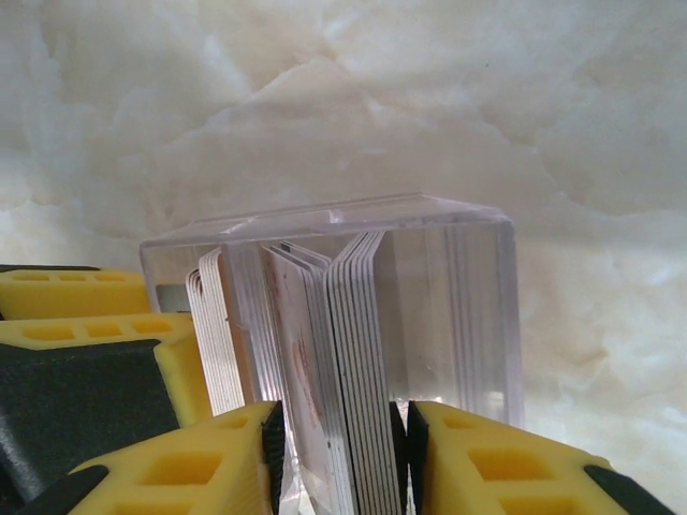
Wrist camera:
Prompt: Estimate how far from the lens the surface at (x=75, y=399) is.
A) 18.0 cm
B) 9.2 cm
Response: B)

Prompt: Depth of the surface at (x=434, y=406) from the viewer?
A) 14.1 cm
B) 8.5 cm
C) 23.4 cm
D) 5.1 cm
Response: B)

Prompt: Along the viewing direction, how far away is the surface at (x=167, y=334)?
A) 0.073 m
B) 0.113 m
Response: B)

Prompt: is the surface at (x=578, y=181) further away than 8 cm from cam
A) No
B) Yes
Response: B)

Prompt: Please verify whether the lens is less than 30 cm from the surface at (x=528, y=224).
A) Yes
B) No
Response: A)

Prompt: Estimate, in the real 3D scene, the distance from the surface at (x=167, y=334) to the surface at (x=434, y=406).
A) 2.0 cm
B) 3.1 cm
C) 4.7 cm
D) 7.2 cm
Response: D)

